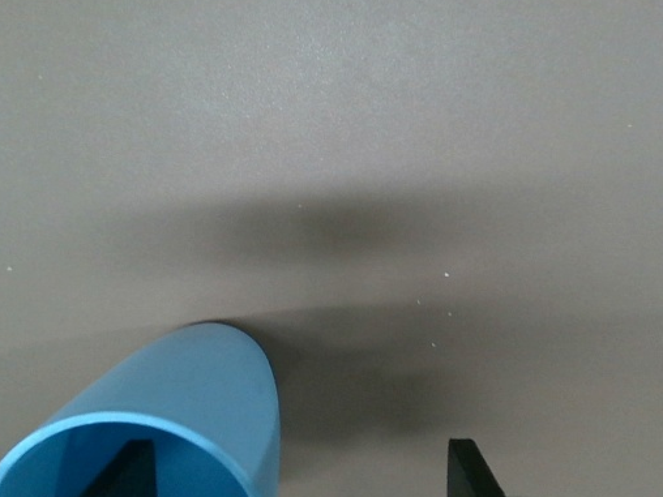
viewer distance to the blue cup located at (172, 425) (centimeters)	12.7
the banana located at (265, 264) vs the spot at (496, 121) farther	Not in frame
